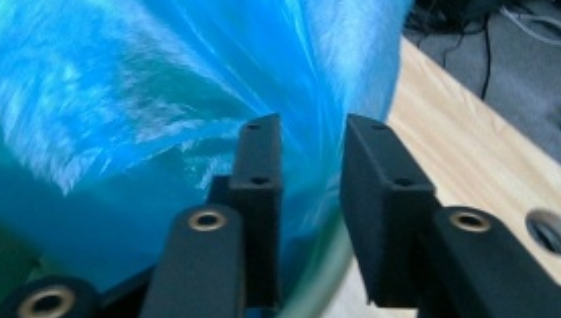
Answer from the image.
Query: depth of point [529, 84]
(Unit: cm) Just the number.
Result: 159
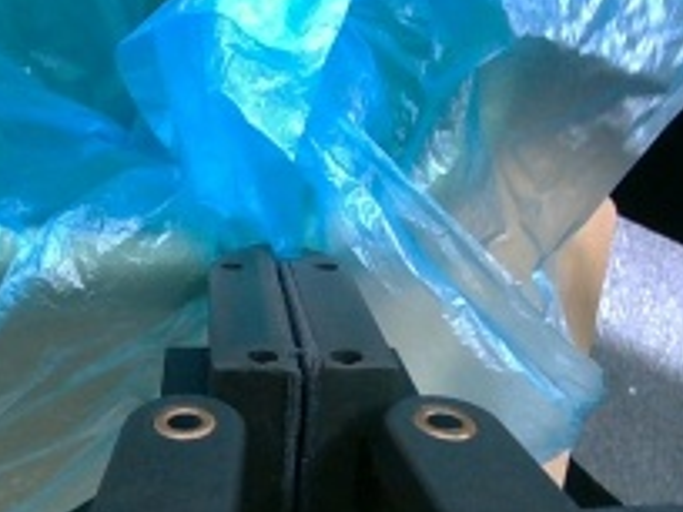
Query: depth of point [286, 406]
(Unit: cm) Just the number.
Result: 8
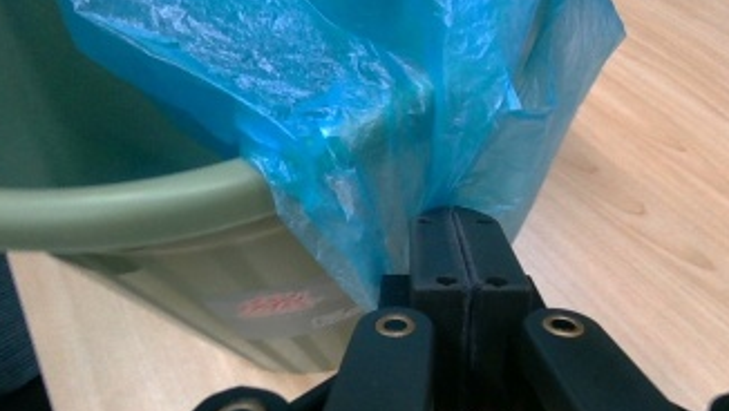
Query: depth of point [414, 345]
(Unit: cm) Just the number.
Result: 7
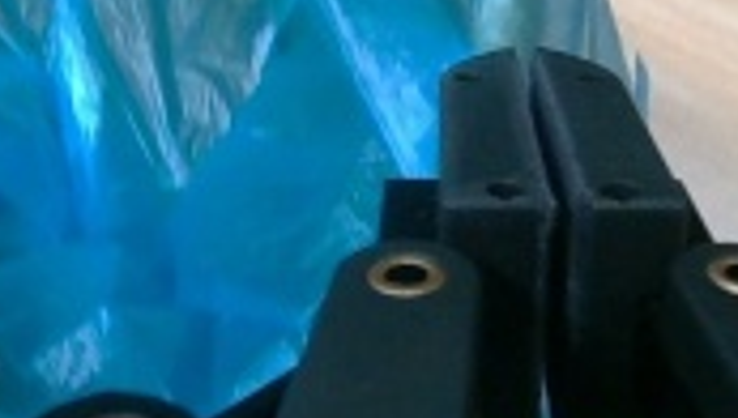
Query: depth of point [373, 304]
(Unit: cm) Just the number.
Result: 7
